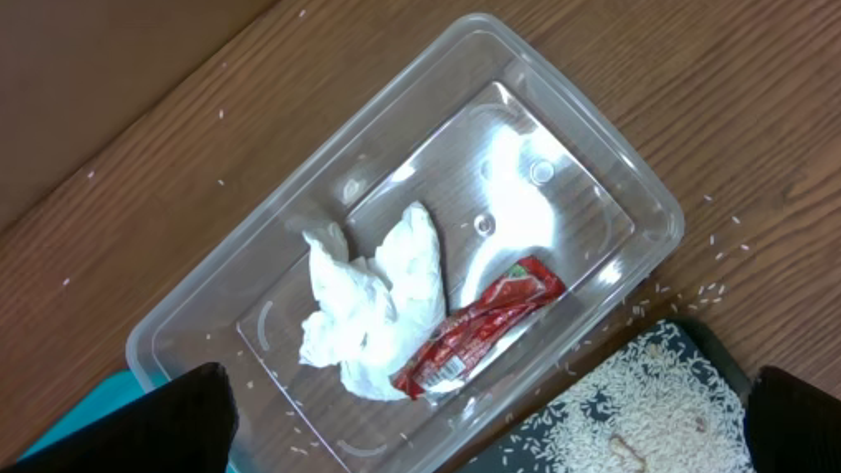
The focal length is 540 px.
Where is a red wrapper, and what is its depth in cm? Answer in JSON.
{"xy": [527, 288], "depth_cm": 38.8}
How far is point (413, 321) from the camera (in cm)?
38.7
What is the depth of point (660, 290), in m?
0.399
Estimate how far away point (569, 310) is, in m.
0.388
